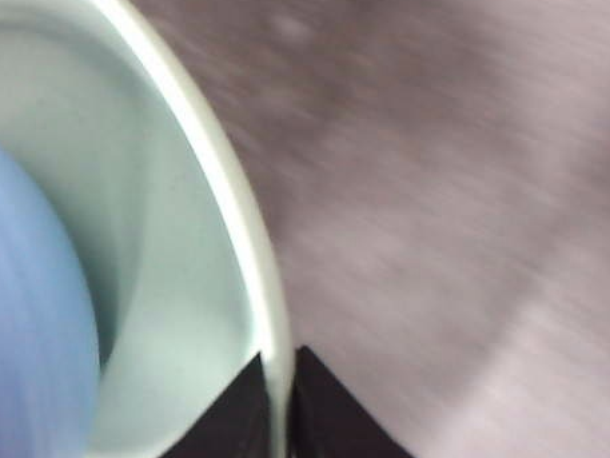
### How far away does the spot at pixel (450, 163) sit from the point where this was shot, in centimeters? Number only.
16.2

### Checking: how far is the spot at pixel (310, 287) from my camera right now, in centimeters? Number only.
18.2

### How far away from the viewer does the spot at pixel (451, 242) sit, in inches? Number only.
6.5

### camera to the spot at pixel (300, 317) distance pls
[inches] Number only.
7.3

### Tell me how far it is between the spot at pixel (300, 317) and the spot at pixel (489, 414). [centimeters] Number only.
5.9

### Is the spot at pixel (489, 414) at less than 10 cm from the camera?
No

